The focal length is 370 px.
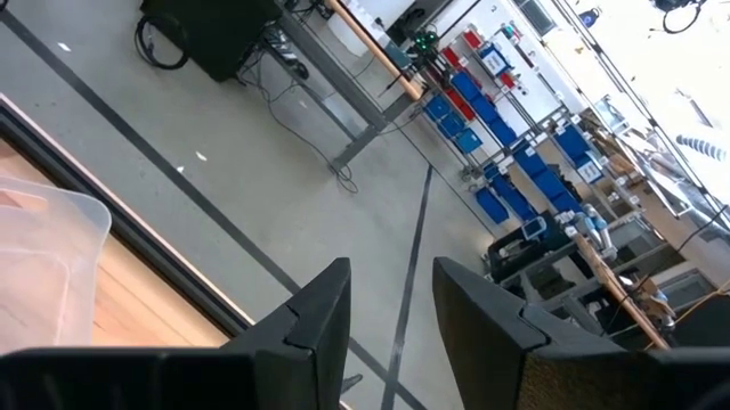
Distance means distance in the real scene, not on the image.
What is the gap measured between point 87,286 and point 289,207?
178.9 cm

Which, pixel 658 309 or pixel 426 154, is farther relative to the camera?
pixel 426 154

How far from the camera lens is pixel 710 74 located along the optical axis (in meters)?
3.77

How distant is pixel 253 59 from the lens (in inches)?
96.32

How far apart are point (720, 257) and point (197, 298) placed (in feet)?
18.26

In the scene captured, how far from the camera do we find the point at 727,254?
4066mm

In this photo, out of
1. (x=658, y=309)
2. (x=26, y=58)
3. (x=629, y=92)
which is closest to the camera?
(x=26, y=58)

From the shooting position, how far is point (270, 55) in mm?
2524

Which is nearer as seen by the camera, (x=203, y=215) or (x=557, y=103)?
(x=203, y=215)

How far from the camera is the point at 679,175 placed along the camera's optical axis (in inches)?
166.91

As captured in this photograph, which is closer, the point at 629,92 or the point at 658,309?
the point at 658,309

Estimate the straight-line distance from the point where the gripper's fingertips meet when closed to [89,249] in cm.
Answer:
32.2

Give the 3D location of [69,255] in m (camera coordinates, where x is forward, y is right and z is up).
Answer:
(0.336, -0.269, -0.046)

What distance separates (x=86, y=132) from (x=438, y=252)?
269.3 cm

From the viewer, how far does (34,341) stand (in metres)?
0.30

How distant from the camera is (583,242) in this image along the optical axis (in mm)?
3309

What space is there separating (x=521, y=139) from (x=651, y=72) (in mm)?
1425

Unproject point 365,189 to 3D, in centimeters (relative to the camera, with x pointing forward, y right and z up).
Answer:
(299.8, 2.0, 13.2)

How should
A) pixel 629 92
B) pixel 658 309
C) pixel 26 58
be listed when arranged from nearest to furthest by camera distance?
pixel 26 58 → pixel 658 309 → pixel 629 92

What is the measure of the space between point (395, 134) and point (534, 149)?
5.589 ft

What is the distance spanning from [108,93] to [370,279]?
1657mm

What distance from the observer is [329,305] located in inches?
2.90

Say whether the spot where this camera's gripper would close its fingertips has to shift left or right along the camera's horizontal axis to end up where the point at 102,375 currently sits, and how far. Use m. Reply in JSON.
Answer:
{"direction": "left", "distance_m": 0.035}

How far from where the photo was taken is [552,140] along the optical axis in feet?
14.58

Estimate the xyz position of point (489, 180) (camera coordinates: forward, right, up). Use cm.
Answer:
(483.2, 165.5, 33.2)

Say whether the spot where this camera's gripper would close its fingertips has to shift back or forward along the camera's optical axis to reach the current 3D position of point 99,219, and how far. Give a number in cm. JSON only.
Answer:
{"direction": "forward", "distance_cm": 18.7}

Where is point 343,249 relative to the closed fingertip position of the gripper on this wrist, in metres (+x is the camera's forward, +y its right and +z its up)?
(2.168, -0.128, -0.252)
